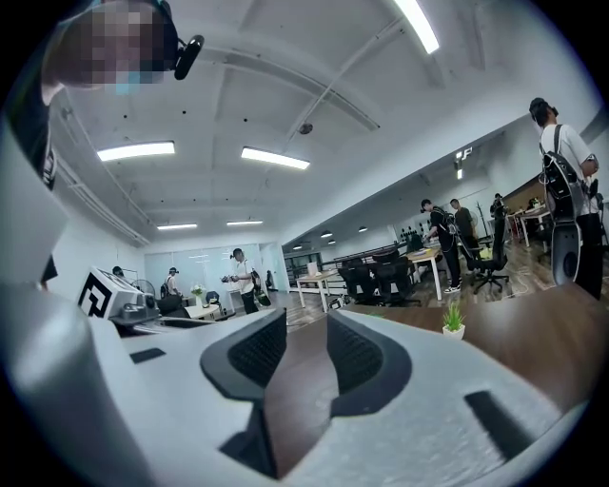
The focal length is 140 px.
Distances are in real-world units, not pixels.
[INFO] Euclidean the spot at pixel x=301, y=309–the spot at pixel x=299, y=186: 3.8 m
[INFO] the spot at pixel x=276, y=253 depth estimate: 6.0 m
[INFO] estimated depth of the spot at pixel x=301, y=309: 3.4 m
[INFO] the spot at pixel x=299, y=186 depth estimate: 4.8 m
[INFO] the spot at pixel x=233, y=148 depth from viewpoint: 2.7 m
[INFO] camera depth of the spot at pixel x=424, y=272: 3.2 m
